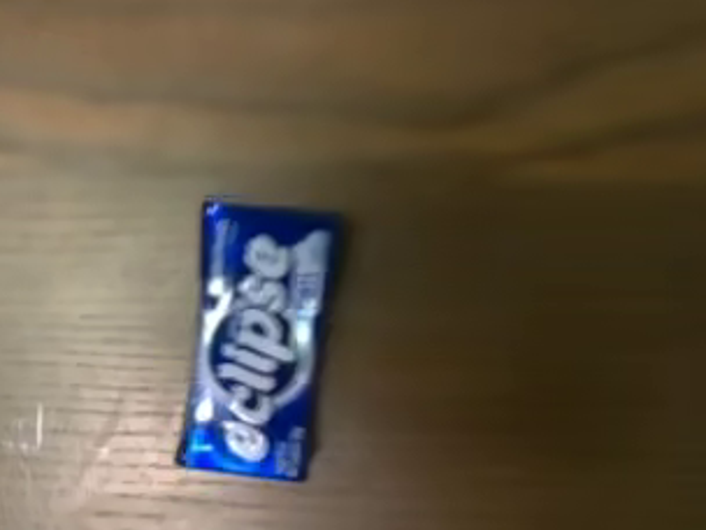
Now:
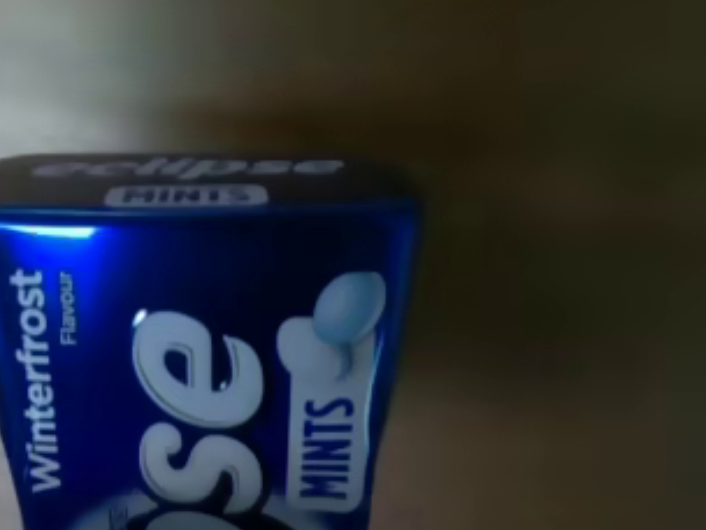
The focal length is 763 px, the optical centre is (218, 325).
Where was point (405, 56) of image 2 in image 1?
[274, 66]
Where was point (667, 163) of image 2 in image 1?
[444, 123]
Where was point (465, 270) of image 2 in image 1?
[325, 195]
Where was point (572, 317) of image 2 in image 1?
[399, 225]
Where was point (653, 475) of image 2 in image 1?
[477, 342]
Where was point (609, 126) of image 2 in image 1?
[403, 102]
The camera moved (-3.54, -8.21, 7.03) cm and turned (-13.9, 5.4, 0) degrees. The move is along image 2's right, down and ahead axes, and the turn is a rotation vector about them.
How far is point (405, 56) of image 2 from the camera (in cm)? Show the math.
In image 1: (274, 66)
Lens distortion: small
With the camera's turn undone = (274, 66) rotated by (13.9, -5.4, 0) degrees = (204, -163)
Disparity in y = -163 - 56 = -219 px
Pixels from centre = -163 - 325 = -488 px
Depth = (focal length × move down - pixels from centre × move ahead) / disparity = (763 × (-8.21) - (-488) × 7.03) / (-219) = (-6264.23 - (-3430.64)) / (-219) = -2833.59 / (-219) = 12.9 cm
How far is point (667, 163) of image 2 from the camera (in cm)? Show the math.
In image 1: (444, 123)
Lens distortion: small
With the camera's turn undone = (444, 123) rotated by (13.9, -5.4, 0) degrees = (386, -85)
Disparity in x = 386 - 667 = -281 px
Pixels from centre = 386 - 218 = 168 px
Depth = (focal length × move right - pixels from centre × move ahead) / disparity = (763 × (-3.54) - 168 × 7.03) / (-281) = (-2701.02 - 1181.04) / (-281) = -3882.06 / (-281) = 13.8 cm
